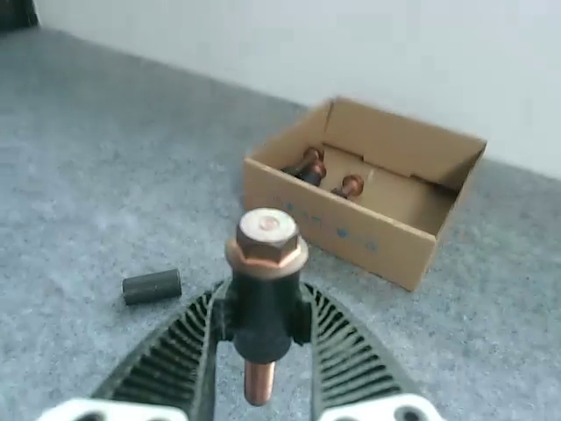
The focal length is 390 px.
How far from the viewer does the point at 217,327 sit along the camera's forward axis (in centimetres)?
10.6

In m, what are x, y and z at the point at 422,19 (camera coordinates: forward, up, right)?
(0.389, 0.187, 0.129)

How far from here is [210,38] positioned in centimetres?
51.4

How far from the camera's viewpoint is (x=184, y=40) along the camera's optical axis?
53.5 centimetres

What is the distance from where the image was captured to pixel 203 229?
313 millimetres

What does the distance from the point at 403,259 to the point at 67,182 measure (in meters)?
0.286

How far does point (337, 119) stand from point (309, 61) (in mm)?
107

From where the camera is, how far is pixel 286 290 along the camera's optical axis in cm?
10.3

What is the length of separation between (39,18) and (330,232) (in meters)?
0.656

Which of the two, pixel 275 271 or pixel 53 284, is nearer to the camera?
pixel 275 271

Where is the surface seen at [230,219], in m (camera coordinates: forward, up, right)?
(0.324, -0.007, -0.050)

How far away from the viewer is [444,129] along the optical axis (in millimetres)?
354

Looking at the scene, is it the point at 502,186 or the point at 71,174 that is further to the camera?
the point at 502,186

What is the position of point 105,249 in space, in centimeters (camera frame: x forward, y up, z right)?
(28.9, -2.8, -13.5)

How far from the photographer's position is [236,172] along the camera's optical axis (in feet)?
1.234

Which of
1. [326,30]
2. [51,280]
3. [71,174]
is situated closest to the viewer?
[51,280]

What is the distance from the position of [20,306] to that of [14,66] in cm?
42.1

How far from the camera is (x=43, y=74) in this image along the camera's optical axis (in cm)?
50.6

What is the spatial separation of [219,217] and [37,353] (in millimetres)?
151

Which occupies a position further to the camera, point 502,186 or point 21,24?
point 21,24

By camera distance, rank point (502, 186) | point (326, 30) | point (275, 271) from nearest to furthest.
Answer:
point (275, 271), point (502, 186), point (326, 30)

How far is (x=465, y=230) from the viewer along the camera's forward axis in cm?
33.5

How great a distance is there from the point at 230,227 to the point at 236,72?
0.286m
